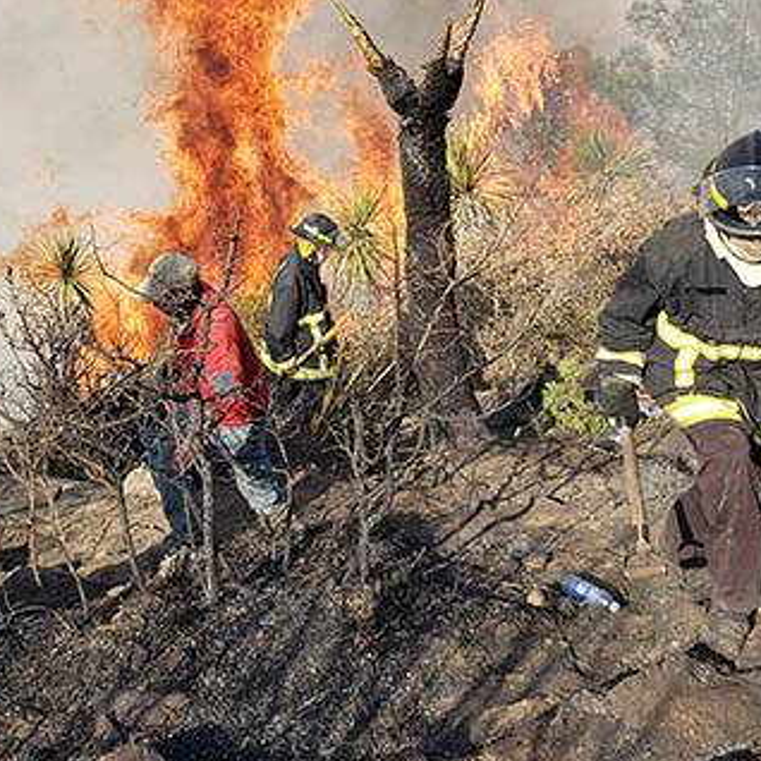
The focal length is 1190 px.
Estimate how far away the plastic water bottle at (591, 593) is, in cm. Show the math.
Endpoints: (558, 581), (624, 604)
Physical size ≈ 29.7 cm
Size in pixels = √((624 − 558)² + (604 − 581)²) = 70 px
Distance = focal length × physical size ÷ size in pixels = 1190 × 29.7 ÷ 70 = 504.9 cm
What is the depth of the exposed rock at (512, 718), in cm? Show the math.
Endpoints: (469, 738), (554, 699)
Physical size ≈ 33.3 cm
Size in pixels = √((554 − 469)² + (738 − 699)²) = 94 px
Distance = focal length × physical size ÷ size in pixels = 1190 × 33.3 ÷ 94 = 421.6 cm
